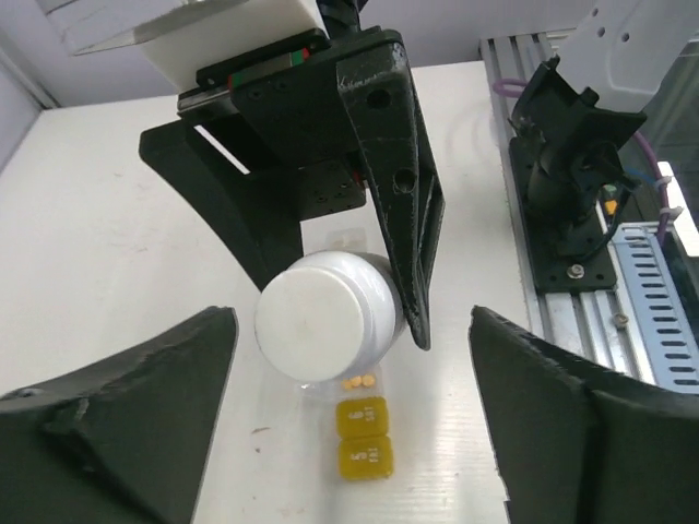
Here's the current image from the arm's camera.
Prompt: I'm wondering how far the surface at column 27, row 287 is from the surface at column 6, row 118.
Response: roughly 34 cm

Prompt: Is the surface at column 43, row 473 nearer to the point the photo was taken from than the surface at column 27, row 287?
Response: yes

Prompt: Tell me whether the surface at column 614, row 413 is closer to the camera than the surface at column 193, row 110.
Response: yes

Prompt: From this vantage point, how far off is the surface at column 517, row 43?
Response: roughly 59 cm

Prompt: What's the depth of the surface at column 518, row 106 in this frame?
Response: roughly 35 cm

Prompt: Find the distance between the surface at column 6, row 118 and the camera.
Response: roughly 66 cm

